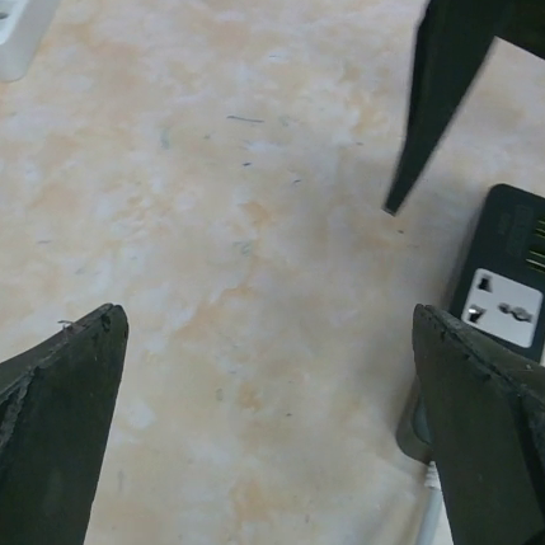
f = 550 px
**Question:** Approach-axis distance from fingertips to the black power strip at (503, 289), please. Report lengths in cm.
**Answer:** 8.3

